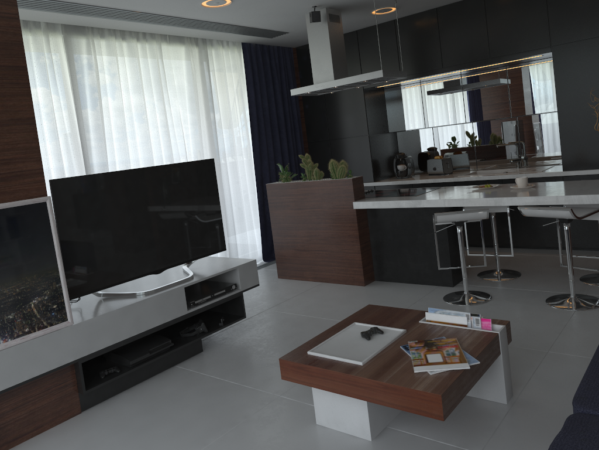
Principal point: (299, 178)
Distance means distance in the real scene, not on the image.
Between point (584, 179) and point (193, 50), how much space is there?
13.3ft

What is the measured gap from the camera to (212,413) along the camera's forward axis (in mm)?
2652

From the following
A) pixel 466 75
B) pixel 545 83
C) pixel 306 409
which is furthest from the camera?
pixel 466 75

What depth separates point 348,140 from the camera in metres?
6.29

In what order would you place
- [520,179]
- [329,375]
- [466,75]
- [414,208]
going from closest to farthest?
[329,375] < [520,179] < [414,208] < [466,75]

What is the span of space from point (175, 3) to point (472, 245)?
12.5ft

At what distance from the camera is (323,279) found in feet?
15.9

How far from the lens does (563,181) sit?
13.5ft

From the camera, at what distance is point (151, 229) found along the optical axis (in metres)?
3.42

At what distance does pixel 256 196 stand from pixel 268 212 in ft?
0.88

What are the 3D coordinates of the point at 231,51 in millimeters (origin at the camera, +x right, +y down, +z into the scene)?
(-779, -1456, 5907)

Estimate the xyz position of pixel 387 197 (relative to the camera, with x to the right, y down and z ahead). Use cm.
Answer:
(77, 16, 450)

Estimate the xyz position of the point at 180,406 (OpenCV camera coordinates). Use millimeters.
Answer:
(-639, 1222, 2772)

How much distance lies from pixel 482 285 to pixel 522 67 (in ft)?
8.23

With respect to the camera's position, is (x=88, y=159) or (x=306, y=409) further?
(x=88, y=159)

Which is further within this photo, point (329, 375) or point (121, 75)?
point (121, 75)

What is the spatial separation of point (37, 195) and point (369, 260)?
113 inches

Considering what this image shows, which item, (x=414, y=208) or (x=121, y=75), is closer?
(x=414, y=208)

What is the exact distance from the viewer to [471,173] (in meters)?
5.76

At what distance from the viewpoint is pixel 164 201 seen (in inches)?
138

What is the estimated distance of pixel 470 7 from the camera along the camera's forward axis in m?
5.18

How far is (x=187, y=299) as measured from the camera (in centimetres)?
344

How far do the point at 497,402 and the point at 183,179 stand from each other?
2.37m
